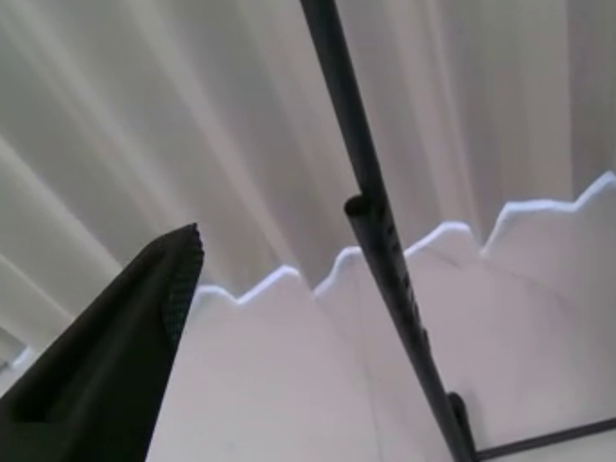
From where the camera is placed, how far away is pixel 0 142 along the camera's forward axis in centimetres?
112.7

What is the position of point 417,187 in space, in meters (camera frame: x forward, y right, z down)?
(1.311, 0.252, -0.096)

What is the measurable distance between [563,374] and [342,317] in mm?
497

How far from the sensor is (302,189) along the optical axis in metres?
1.300

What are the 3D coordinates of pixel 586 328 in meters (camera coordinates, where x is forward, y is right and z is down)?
(1.118, 0.566, 0.198)

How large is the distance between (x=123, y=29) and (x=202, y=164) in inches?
12.04

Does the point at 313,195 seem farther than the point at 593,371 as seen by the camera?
Yes

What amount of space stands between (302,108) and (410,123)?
0.222 m

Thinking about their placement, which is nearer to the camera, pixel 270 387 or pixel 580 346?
pixel 580 346

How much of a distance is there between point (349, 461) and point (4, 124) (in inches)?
34.62

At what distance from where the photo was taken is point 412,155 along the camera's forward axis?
125.2 centimetres

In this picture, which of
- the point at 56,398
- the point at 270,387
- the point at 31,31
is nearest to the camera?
the point at 56,398

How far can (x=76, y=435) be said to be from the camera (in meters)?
0.131

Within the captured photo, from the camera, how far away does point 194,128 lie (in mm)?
1185

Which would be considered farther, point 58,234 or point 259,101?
point 58,234

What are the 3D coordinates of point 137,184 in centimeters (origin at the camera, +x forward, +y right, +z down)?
(125.9, -34.7, -9.4)

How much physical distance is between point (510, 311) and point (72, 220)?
36.88 inches

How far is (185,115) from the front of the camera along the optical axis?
1.164 metres

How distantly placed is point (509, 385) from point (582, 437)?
0.550ft

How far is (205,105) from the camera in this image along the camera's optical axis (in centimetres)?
113.6

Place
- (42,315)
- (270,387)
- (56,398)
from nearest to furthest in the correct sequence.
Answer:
(56,398) → (270,387) → (42,315)

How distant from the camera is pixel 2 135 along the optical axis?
43.72 inches

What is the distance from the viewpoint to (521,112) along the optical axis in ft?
3.865
